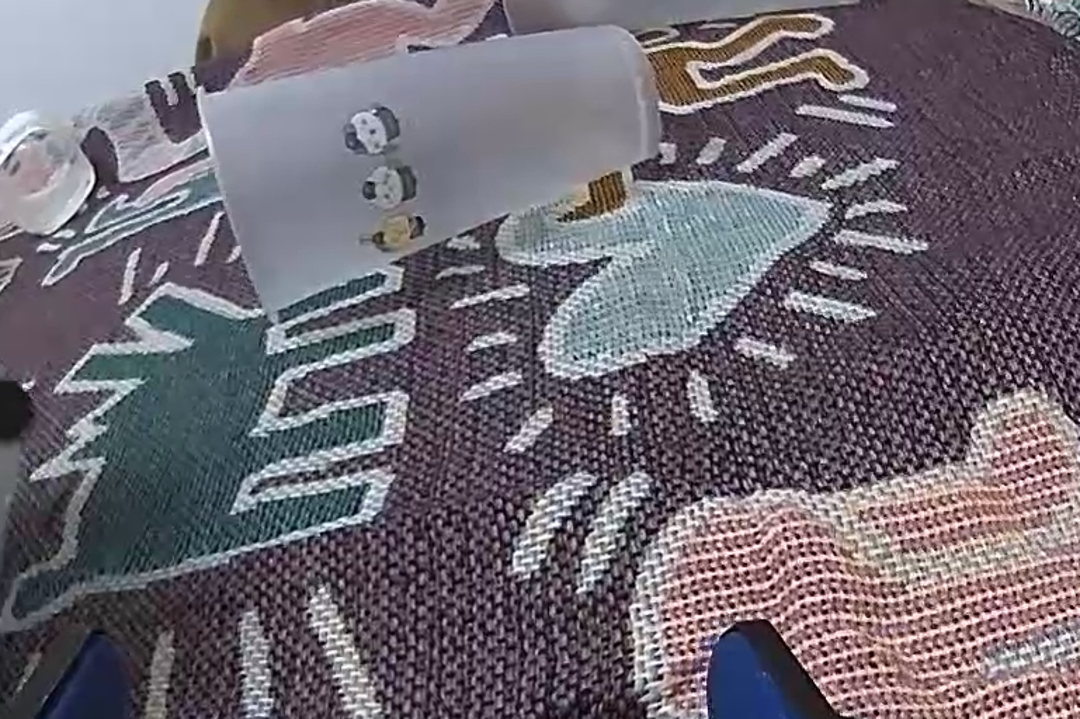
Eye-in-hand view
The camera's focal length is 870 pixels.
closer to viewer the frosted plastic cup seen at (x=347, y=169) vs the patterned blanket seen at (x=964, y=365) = the patterned blanket
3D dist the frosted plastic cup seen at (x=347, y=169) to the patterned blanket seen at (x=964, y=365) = 188 millimetres
